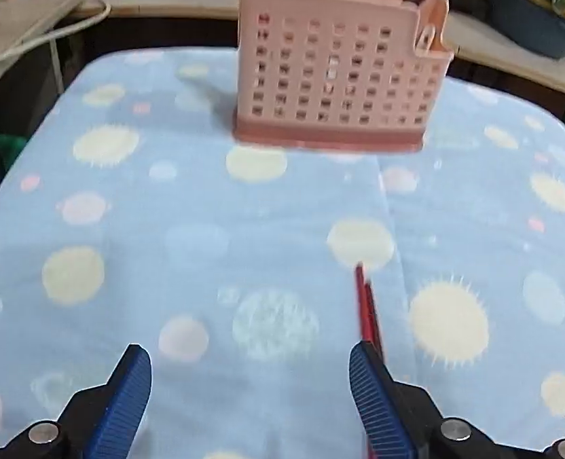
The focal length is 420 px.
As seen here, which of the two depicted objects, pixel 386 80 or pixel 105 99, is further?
pixel 105 99

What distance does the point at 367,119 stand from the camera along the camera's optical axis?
364 mm

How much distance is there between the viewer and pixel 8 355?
0.209 meters

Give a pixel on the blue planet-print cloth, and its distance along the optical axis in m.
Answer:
[213, 241], 0.290 m

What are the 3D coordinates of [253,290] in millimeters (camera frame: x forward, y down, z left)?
(267, 40, 18)

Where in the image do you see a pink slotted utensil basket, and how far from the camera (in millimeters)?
(329,71), 327 millimeters

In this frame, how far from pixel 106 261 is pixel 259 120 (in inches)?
7.06

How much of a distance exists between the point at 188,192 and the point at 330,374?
17.6 centimetres

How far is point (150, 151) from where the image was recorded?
0.349 m

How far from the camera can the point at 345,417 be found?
218 millimetres

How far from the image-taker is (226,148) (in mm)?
364

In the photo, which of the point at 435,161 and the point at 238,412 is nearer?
the point at 238,412

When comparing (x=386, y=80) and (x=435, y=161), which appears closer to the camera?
(x=386, y=80)

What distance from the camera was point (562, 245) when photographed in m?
0.332

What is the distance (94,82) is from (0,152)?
0.231 meters

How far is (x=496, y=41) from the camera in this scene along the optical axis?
647 millimetres

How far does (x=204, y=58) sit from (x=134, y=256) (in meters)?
0.315

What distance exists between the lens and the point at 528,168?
1.347 ft

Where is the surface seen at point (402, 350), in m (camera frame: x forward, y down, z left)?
(0.250, 0.076, -0.077)
